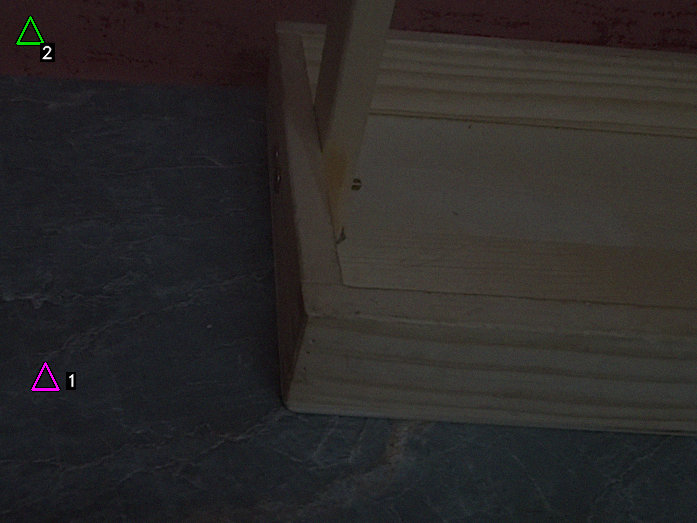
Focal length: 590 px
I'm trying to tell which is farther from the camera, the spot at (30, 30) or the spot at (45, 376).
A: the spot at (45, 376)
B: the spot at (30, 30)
B
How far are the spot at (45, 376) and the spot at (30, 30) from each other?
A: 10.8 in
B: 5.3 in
A
